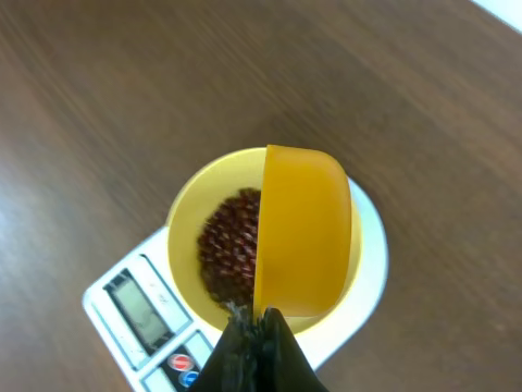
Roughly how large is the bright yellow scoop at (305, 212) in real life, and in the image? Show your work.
Real span: about 5.5 cm
Opposite edges: (299, 316), (310, 150)
Span in pixels = sqrt((310 - 299)^2 + (316 - 150)^2) = 166 px
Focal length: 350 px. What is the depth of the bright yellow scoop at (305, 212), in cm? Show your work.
Distance = focal length * real span / span in pixels = 350 * 5.5 / 166 = 11.6 cm
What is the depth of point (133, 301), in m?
0.267
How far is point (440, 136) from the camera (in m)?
0.326
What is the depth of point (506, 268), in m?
0.280
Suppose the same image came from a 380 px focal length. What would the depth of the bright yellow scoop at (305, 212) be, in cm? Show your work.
Distance = focal length * real span / span in pixels = 380 * 5.5 / 166 = 12.6 cm
